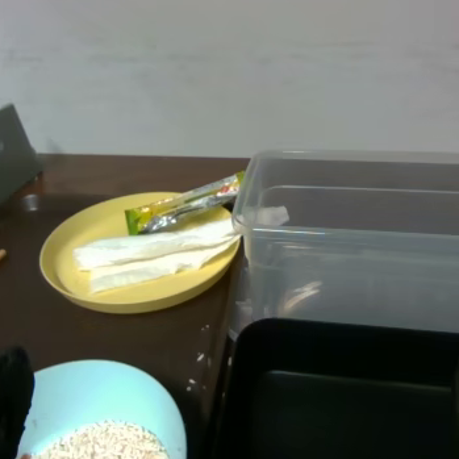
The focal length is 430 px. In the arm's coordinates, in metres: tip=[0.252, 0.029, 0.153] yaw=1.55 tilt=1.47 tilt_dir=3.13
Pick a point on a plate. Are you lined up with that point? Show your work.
Plate: pixel (99, 222)
Where the gripper would land if it went straight down: below the image
Error right in the image ~ -0.159 m
Error up in the image ~ 0.326 m
Image right, in the arm's axes = (cos(yaw), sin(yaw)) = (cos(1.55), sin(1.55)) = (0.021, 1.000)
Image up, in the arm's axes = (-sin(yaw), cos(yaw)) = (-1.000, 0.021)
Move = error right * image right + error up * image up = -0.159 * (0.021, 1.000) + 0.326 * (-1.000, 0.021) = (-0.329, -0.152) m
New position = tip + move = (0.252, 0.029) + (-0.329, -0.152) = (-0.077, -0.123) m
Length of the move = sqrt((-0.329)**2 + (-0.152)**2) = 0.362 m
Lined up (within 0.02 m)? 0.362 >= 0.02, so no
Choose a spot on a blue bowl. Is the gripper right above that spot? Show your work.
Blue bowl: pixel (90, 392)
Where the gripper would land if it went straight down: below the image
Error right in the image ~ -0.093 m
Error up in the image ~ 0.096 m
Image right, in the arm's axes = (cos(yaw), sin(yaw)) = (cos(1.55), sin(1.55)) = (0.021, 1.000)
Image up, in the arm's axes = (-sin(yaw), cos(yaw)) = (-1.000, 0.021)
Move = error right * image right + error up * image up = -0.093 * (0.021, 1.000) + 0.096 * (-1.000, 0.021) = (-0.098, -0.091) m
New position = tip + move = (0.252, 0.029) + (-0.098, -0.091) = (0.154, -0.062) m
Length of the move = sqrt((-0.098)**2 + (-0.091)**2) = 0.134 m
Lined up (within 0.02 m)? 0.134 >= 0.02, so no
